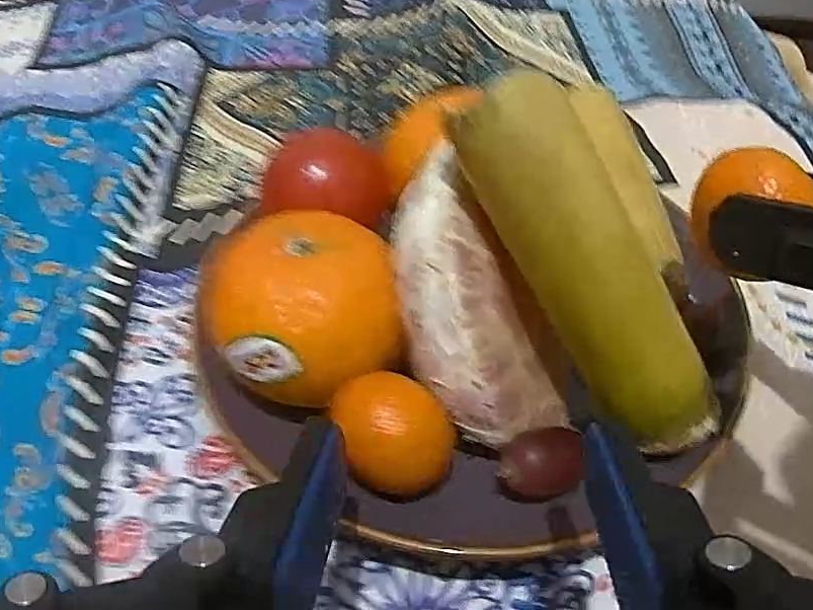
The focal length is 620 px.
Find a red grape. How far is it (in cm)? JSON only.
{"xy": [543, 459], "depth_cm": 15.8}
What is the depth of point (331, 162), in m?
0.207
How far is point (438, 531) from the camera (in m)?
0.147
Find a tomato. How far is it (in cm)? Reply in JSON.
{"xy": [326, 178], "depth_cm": 20.4}
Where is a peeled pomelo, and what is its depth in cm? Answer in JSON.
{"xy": [467, 318], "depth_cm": 16.0}
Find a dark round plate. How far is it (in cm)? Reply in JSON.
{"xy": [467, 527], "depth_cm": 15.0}
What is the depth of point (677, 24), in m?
0.411
